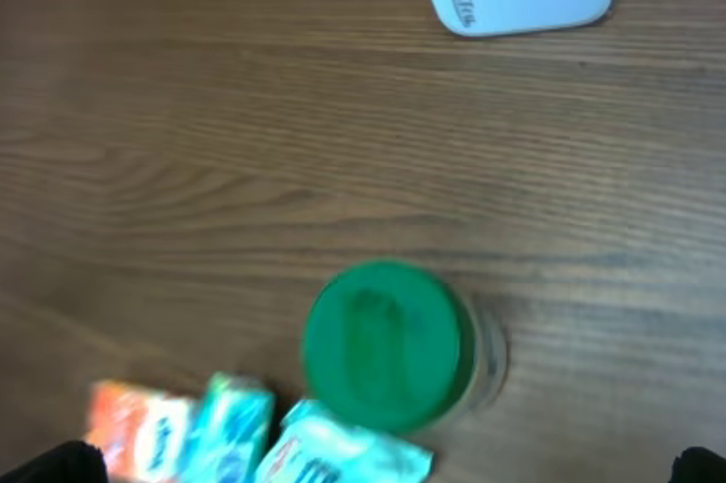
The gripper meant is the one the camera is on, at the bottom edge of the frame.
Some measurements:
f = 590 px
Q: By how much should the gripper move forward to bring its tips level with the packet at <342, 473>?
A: Roughly 140mm.
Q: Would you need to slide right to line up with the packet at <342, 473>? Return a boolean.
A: false
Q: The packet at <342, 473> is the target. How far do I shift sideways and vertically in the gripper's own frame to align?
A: 24mm left, 137mm down.
